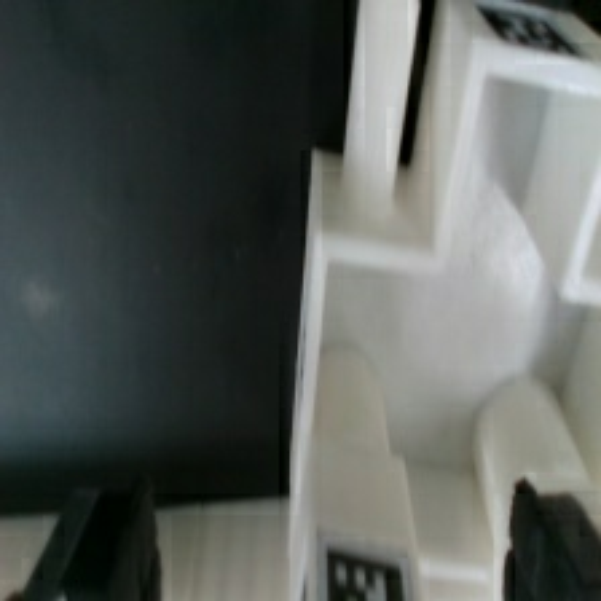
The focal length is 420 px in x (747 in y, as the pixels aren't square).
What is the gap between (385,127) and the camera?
0.110 m

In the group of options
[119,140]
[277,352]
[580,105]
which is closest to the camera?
[580,105]

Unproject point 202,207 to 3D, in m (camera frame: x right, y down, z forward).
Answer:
(-0.034, -0.016, 0.139)

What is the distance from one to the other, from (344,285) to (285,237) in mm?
22

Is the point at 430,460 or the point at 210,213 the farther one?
the point at 430,460

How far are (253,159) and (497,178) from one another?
77 millimetres

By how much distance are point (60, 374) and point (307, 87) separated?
11.2cm

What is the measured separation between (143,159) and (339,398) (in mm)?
76

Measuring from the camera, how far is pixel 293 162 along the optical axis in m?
0.134

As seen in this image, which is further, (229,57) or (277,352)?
(277,352)

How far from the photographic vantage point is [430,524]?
155 millimetres

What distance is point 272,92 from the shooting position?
127 millimetres

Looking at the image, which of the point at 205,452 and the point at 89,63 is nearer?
the point at 89,63

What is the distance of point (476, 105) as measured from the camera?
96mm

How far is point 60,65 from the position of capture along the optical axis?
0.411 ft

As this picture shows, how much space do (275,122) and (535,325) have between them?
99 millimetres

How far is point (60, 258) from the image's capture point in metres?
0.146

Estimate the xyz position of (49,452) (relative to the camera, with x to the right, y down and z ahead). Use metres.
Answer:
(-0.104, 0.036, 0.174)

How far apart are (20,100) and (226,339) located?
0.251 feet

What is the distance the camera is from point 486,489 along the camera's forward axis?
6.02 inches

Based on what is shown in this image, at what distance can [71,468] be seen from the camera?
176mm

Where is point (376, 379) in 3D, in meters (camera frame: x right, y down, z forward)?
(0.026, 0.017, 0.153)

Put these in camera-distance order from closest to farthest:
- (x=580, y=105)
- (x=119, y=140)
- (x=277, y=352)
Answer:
(x=580, y=105) → (x=119, y=140) → (x=277, y=352)
